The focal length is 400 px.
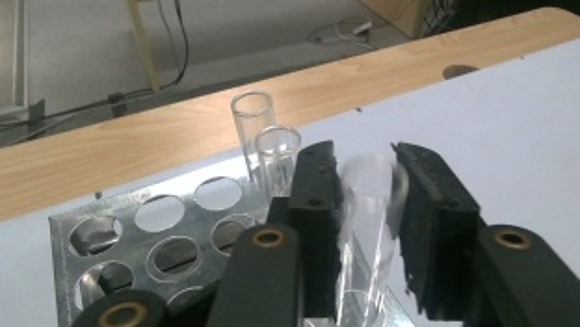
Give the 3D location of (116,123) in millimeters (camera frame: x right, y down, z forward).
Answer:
(-146, -34, 354)

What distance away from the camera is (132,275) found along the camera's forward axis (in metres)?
0.14

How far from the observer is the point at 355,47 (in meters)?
1.79

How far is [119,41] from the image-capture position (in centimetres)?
185.6

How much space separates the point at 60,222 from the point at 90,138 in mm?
201

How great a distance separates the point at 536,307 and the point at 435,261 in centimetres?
2.5

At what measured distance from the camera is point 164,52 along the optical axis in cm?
173.5

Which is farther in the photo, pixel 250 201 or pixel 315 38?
pixel 315 38

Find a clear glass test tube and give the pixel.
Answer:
(374, 227)

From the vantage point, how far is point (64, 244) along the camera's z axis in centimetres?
15.2

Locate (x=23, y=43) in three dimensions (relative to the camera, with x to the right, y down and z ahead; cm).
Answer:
(-115.2, -52.0, 185.1)

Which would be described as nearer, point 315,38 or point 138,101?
point 138,101

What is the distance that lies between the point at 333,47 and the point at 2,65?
135.1 cm

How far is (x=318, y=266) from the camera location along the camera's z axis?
0.267 ft

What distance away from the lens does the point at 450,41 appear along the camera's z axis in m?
0.46

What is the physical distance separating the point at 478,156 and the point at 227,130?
7.90 inches

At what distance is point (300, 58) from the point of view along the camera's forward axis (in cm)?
172.6

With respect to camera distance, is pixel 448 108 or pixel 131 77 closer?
pixel 448 108
